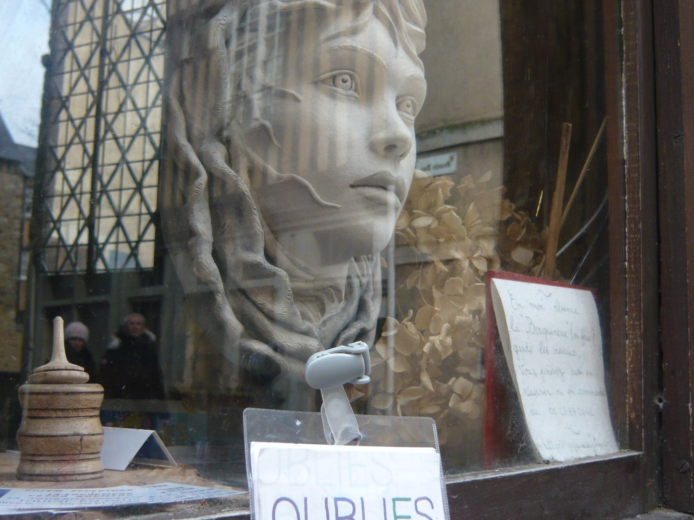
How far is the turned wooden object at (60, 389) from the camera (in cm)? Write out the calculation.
Edge pixels: (60, 317), (60, 482)
Physical size ~ 7.3 cm
Apparent size = 482 - 317 = 165 px
Focal length ~ 910 px
Depth = focal length * physical size / apparent size = 910 * 7.3 / 165 = 40.3 cm
